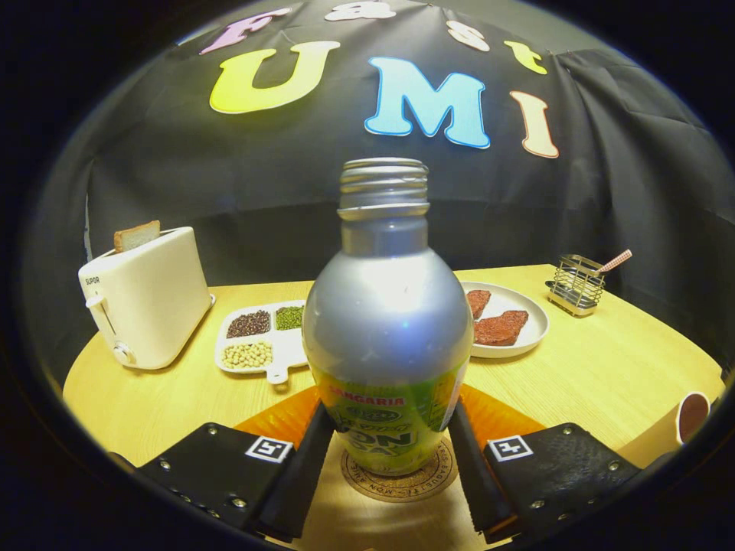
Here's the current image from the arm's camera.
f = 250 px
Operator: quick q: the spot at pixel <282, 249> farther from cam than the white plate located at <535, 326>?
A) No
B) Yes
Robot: B) Yes
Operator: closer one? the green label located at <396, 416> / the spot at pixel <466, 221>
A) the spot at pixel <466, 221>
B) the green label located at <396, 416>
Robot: B) the green label located at <396, 416>
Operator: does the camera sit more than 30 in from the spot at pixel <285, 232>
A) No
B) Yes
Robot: A) No
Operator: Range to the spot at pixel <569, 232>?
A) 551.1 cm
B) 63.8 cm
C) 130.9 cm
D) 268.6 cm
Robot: B) 63.8 cm
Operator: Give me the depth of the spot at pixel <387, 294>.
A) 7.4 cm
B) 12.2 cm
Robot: A) 7.4 cm
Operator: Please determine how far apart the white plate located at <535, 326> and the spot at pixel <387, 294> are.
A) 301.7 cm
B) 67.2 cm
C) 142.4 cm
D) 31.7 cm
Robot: D) 31.7 cm
